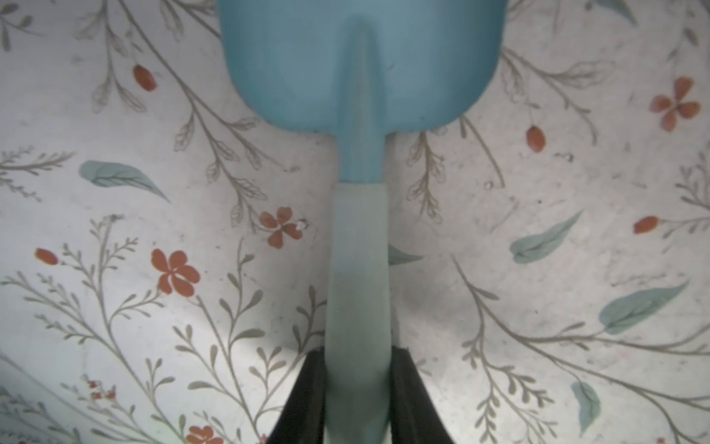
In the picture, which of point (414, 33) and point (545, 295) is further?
point (545, 295)

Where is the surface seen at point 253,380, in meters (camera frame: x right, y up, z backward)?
(-0.042, -0.062, -0.104)

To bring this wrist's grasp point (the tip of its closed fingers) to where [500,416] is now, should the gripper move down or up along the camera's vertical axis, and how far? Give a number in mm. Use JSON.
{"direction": "down", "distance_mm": 26}

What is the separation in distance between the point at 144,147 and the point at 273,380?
0.313 feet

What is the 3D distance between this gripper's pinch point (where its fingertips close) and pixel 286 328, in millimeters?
29

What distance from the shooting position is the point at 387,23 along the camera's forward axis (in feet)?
0.224

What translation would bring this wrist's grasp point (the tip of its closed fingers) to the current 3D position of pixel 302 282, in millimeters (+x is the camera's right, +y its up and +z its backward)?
(-19, 29, 2)

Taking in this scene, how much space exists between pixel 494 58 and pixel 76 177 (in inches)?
5.64

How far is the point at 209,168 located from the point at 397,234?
0.068m

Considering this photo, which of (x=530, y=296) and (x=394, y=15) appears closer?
(x=394, y=15)

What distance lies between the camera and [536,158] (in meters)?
0.080

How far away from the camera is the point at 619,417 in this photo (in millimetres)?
102

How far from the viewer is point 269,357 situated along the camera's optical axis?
101 mm

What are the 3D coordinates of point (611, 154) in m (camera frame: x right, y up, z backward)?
(0.082, 0.020, -0.079)

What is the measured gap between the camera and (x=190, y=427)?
0.364ft

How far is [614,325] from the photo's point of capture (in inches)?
3.64

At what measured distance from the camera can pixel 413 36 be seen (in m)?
0.068

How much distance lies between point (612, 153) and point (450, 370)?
0.090 meters

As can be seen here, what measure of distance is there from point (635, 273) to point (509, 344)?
4.9 cm

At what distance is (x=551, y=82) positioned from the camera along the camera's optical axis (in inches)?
2.94

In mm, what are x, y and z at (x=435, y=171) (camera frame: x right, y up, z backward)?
(27, 15, -82)

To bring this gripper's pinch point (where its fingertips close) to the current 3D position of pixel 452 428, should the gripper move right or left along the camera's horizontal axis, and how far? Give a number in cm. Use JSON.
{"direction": "right", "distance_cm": 4.2}

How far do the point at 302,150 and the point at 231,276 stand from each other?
0.171 feet

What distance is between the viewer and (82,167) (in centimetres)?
8.7

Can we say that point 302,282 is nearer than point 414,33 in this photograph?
No
